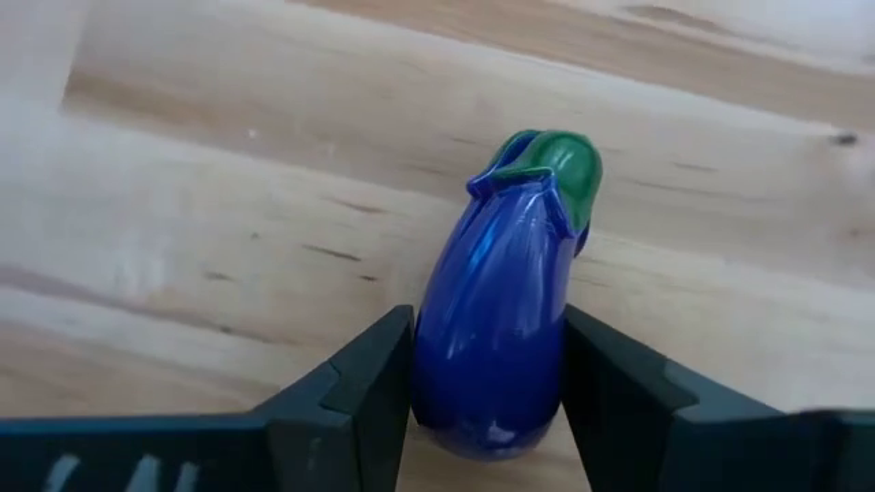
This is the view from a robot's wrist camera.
Physically, the purple toy eggplant is about 70 mm in length.
The estimated width of the purple toy eggplant is 27 mm.
